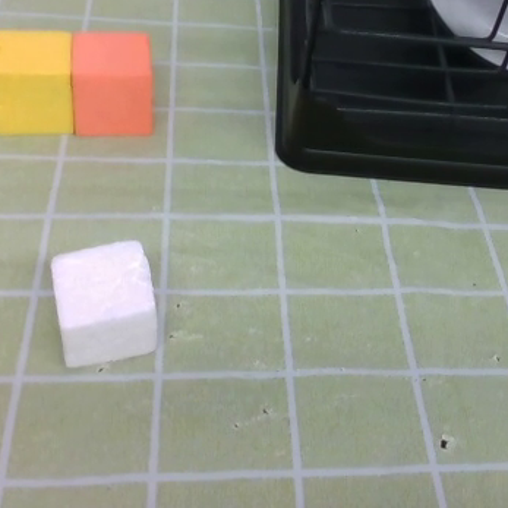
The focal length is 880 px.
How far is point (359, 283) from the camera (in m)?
0.397
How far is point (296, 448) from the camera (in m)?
0.328
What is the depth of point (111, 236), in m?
0.400
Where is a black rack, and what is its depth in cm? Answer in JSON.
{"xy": [387, 97], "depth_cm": 44.0}
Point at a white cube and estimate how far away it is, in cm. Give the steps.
Location: (103, 287)
Edge pixels: (96, 247), (114, 361)
Size in pixels = sqrt((114 - 96)^2 + (361 - 247)^2) = 115 px
Physical size: about 4.5 cm
Distance from the camera = focal length * physical size / size in pixels = 880 * 4.5 / 115 = 34.4 cm
